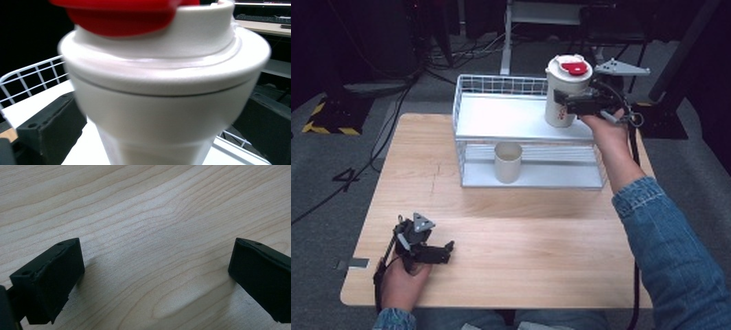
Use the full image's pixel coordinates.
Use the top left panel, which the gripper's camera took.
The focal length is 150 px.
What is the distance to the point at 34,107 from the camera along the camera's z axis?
23.6 cm

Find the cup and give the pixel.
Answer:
(161, 103)
